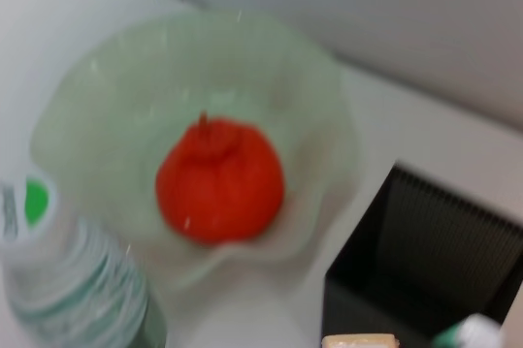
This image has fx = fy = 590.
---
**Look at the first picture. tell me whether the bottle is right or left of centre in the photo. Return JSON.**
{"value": "left"}

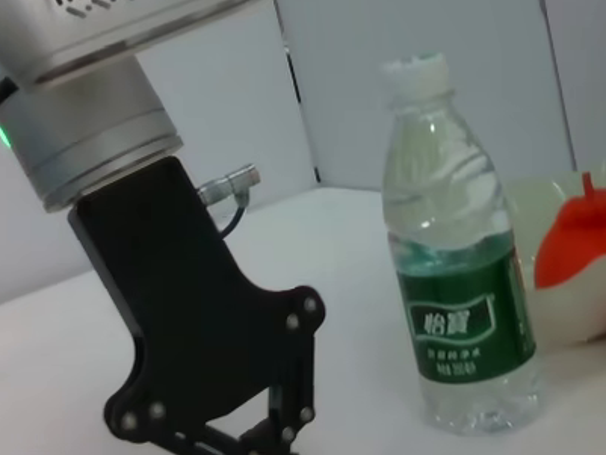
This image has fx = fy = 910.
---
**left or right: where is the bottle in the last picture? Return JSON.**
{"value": "right"}

